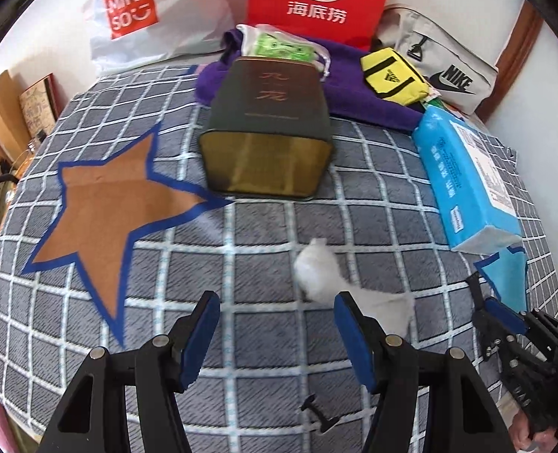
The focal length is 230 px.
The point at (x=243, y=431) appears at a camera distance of 9.3 cm.
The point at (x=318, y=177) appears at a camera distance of 15.0 cm.
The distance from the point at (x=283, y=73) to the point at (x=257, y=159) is 8.5 cm.
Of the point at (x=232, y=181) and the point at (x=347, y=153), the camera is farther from the point at (x=347, y=153).
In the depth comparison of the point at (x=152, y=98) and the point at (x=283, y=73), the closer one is the point at (x=283, y=73).
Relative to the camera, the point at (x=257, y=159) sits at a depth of 13.5 cm.
